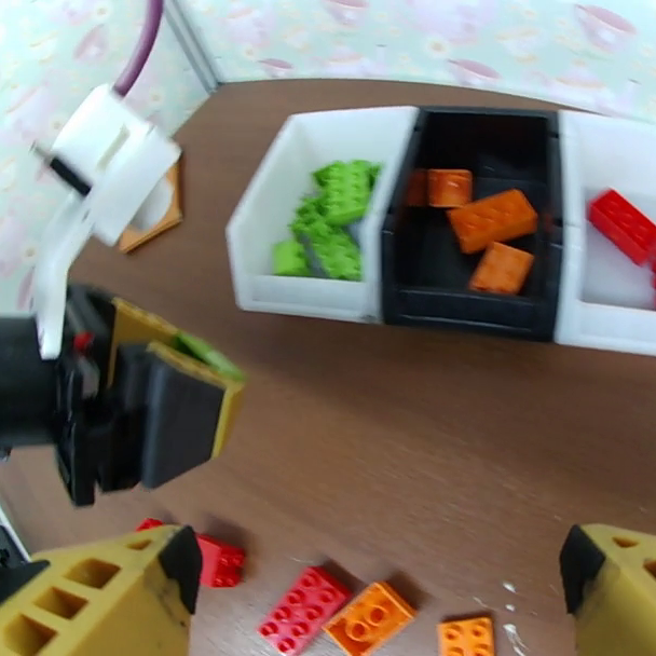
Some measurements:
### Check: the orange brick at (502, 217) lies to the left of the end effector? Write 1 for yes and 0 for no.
0

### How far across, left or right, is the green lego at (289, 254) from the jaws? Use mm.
Measured sideways from the fingers, the position of the green lego at (289, 254) is 84 mm left.

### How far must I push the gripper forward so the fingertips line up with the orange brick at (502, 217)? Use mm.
Along the gripper's pointing direction, the orange brick at (502, 217) lies ahead of the fingertips by 287 mm.

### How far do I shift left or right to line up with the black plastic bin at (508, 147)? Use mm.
The horizontal offset in the image from the tool tip to the black plastic bin at (508, 147) is 96 mm right.

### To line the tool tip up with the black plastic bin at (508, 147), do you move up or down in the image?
Seen from the hand camera, aiming at the black plastic bin at (508, 147) calls for a shift up.

